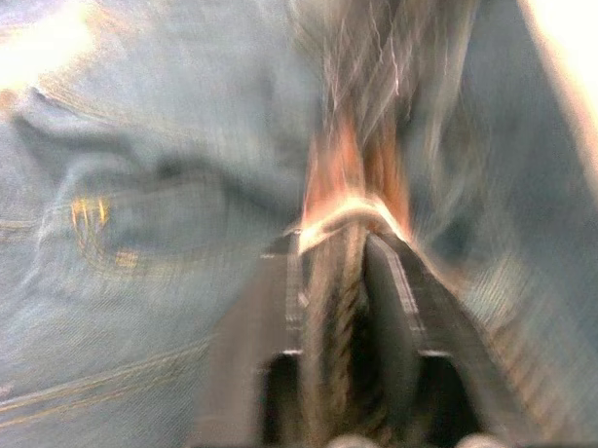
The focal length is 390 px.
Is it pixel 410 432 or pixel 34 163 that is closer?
pixel 410 432

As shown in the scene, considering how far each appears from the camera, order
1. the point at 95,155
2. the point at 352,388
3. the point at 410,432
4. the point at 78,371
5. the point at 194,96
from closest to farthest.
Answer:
the point at 410,432 → the point at 352,388 → the point at 78,371 → the point at 95,155 → the point at 194,96

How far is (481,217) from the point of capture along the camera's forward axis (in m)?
0.137

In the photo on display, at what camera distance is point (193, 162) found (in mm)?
205

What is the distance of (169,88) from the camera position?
0.252 meters

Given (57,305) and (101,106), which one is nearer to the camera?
(57,305)

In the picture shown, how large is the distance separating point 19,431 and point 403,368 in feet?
0.526

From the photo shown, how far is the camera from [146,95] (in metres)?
0.247

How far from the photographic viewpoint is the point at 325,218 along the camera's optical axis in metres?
0.100

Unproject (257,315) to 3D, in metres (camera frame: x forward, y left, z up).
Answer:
(0.068, 0.007, -0.016)

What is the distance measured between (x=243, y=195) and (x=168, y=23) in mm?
187

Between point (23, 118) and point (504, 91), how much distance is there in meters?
0.280

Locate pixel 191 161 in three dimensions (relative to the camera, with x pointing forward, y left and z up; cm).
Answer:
(20.6, 5.7, 3.3)

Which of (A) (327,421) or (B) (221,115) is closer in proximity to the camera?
(A) (327,421)

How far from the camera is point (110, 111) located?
0.775 ft

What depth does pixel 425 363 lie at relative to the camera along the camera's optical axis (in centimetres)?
6.0

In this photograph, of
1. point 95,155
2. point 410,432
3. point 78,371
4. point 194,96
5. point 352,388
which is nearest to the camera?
point 410,432

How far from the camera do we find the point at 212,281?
0.568 feet

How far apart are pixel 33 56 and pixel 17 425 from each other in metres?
0.253

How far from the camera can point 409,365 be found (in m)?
0.063

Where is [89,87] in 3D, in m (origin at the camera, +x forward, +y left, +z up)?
(0.252, 0.138, 0.090)

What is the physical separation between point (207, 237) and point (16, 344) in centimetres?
9.2

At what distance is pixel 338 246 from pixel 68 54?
0.930ft
